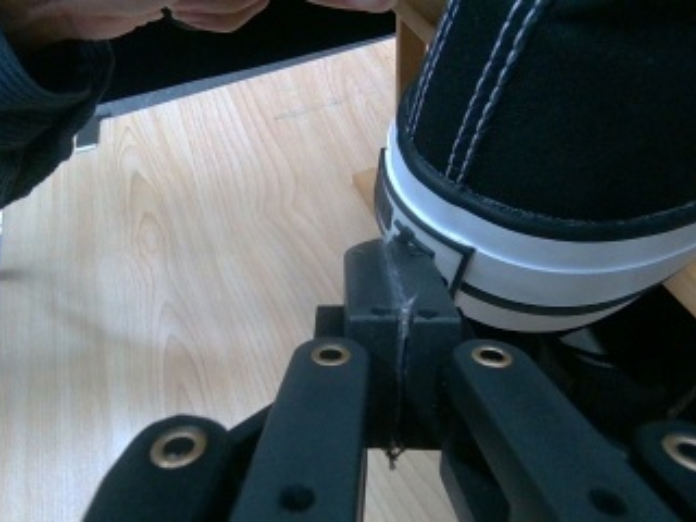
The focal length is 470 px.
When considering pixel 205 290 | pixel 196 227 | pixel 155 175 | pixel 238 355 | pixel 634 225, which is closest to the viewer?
pixel 634 225

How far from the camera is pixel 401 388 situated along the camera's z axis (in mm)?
87

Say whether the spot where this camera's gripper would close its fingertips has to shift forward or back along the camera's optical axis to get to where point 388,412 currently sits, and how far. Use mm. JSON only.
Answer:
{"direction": "back", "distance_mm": 26}

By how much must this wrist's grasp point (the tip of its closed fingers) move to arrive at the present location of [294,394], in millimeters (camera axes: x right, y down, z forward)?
(-13, 10, -46)

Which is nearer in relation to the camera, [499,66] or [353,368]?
[353,368]

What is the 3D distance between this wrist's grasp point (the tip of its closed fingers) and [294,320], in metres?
0.227

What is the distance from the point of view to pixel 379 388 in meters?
0.086

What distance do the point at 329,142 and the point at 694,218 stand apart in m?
0.355

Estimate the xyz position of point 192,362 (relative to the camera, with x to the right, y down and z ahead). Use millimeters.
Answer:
(-106, 69, 318)

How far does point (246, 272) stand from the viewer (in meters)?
0.359

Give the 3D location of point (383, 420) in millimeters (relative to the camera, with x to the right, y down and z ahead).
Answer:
(7, 29, 87)

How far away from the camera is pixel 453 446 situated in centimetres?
7.9

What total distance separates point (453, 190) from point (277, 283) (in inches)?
10.19

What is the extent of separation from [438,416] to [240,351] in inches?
10.06

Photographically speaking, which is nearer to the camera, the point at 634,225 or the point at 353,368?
the point at 353,368

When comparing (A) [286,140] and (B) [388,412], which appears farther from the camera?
(A) [286,140]

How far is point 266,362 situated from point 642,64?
269mm

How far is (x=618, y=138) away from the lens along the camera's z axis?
108 millimetres

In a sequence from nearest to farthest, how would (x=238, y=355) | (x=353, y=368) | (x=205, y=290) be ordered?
(x=353, y=368) < (x=238, y=355) < (x=205, y=290)

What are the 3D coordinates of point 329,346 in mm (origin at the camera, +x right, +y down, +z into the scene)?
(-3, 14, 79)

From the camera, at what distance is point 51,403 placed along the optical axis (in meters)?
0.305

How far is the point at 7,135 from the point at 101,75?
47mm

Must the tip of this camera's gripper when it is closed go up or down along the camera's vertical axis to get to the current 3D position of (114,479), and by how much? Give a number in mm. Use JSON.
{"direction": "down", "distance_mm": 17}

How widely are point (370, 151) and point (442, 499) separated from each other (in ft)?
0.945

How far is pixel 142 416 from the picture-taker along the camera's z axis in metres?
0.298

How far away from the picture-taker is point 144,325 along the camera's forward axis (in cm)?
33.7

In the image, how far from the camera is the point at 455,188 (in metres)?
0.108
